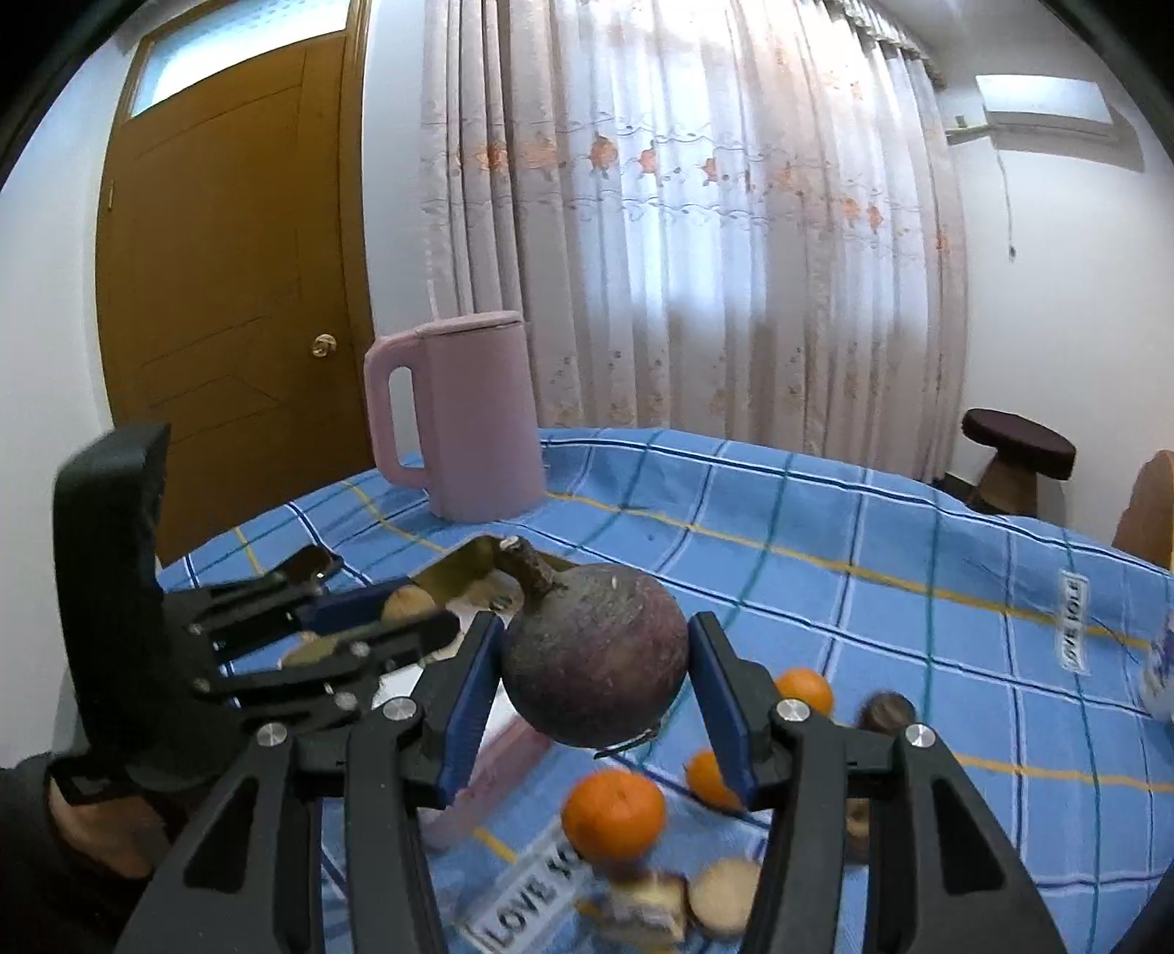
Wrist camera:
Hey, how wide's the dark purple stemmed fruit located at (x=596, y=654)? 45 millimeters
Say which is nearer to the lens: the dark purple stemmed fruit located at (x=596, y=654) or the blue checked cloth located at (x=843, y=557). The dark purple stemmed fruit
